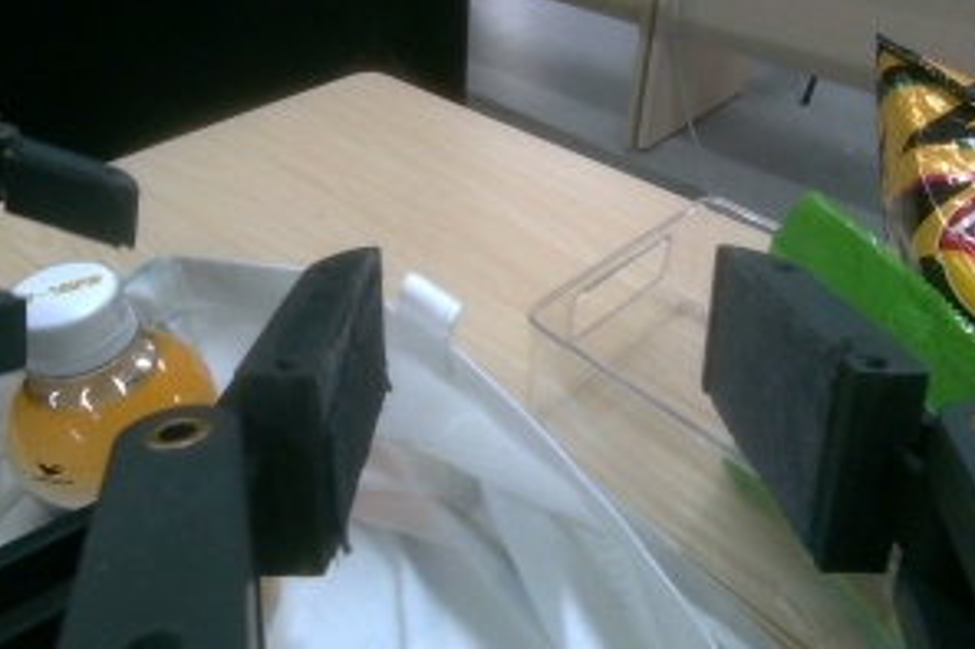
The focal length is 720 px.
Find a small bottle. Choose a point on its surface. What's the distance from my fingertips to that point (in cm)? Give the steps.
Where the fingertips would meet: pixel (540, 297), depth ~ 11.2 cm
Small bottle: pixel (113, 370), depth ~ 19.7 cm
Forward = object depth - fingertip depth = 19.7 - 11.2 = 8.5 cm
Right of the fingertips ~ -11.1 cm
Down from the fingertips ~ 2.5 cm
Total distance = sqrt(forward**2 + right**2 + down**2) = sqrt(8.5**2 + (-11.1)**2 + 2.5**2) = 14.2 cm
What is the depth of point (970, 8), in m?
1.27
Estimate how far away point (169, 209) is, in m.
0.53
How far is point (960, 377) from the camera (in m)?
0.19
